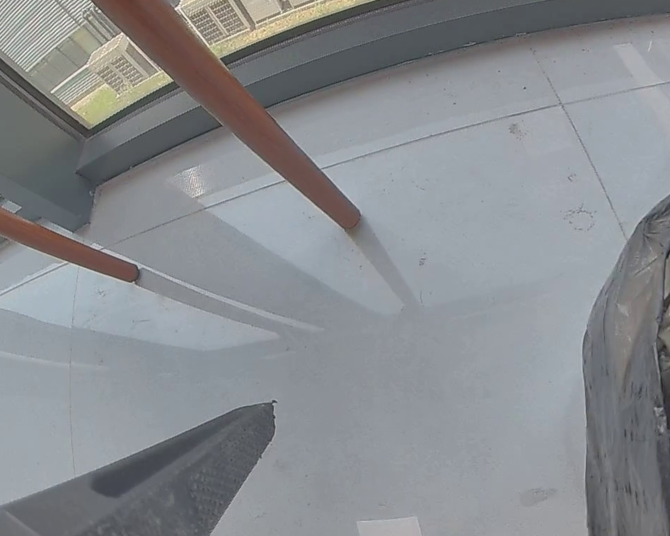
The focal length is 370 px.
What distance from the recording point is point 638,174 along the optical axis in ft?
0.980

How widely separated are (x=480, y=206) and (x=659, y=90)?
0.294m

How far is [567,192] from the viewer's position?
12.91 inches

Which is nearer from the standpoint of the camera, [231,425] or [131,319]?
[231,425]

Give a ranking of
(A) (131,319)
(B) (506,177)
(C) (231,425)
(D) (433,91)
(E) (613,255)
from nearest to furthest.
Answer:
1. (C) (231,425)
2. (E) (613,255)
3. (B) (506,177)
4. (D) (433,91)
5. (A) (131,319)

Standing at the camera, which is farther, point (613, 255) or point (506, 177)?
point (506, 177)

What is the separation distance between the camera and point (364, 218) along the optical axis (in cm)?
41.3

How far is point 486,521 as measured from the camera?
279mm

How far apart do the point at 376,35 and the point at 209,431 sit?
492 mm

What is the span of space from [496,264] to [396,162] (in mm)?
171

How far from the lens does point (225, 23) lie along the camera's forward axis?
486mm

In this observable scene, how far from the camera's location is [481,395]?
31.2 centimetres

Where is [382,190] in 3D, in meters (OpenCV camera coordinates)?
(0.053, -0.089, 0.415)

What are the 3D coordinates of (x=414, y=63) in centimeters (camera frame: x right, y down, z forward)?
(9.9, -28.3, 45.6)

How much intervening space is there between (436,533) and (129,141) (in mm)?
672

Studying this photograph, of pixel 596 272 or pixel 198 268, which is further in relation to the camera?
pixel 198 268

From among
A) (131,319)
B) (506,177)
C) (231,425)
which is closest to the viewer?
(231,425)

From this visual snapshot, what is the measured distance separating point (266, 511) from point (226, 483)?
35.1 cm

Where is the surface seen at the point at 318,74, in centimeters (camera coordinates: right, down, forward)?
(-3.3, -26.4, 47.5)

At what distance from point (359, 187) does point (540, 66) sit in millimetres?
288

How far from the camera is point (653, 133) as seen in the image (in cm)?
30.0

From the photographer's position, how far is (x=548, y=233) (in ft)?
1.068

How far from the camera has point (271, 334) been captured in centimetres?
41.8
